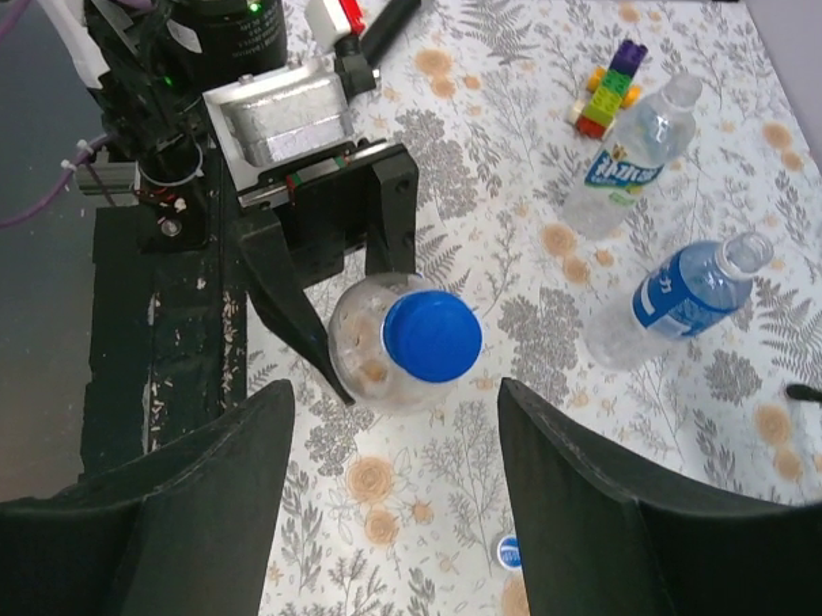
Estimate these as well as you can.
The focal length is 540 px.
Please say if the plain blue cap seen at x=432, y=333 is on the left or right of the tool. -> Hmm, right.
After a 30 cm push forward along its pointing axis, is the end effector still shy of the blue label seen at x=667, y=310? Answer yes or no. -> no
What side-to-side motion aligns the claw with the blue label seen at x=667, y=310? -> About 21.1 cm to the right, I think.
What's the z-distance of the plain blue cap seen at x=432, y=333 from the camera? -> 17.5 cm, roughly.
